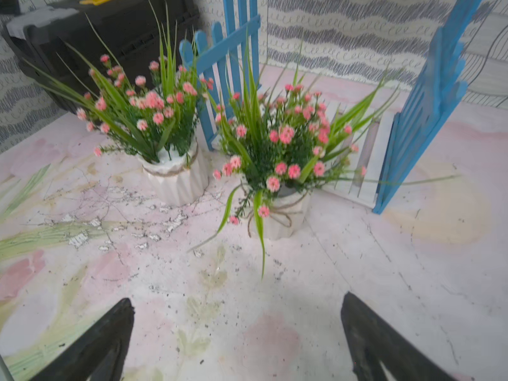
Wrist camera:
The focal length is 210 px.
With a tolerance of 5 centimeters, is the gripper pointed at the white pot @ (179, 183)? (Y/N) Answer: N
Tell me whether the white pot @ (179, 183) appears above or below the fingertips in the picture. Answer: above
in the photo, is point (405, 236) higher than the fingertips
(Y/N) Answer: Y
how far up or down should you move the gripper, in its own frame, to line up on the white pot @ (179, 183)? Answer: down by 4.2 centimeters
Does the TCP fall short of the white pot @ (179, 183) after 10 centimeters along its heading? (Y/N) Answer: Y
